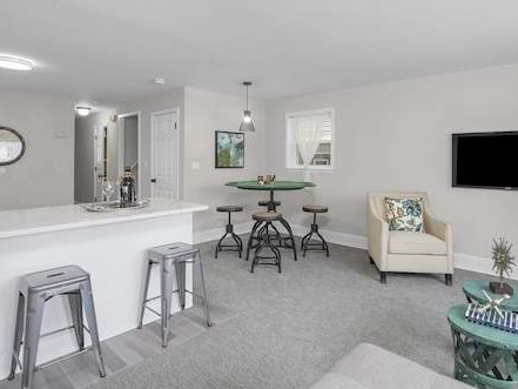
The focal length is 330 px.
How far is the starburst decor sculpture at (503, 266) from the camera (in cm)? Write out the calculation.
Edge pixels: (504, 238), (500, 294)
Real span ≈ 38.0 cm
Span in the image = √((504 − 500)² + (294 − 238)²) = 56 px
Distance from the camera = focal length × real span ÷ span in the image = 330 × 38.0 ÷ 56 = 223.9 cm
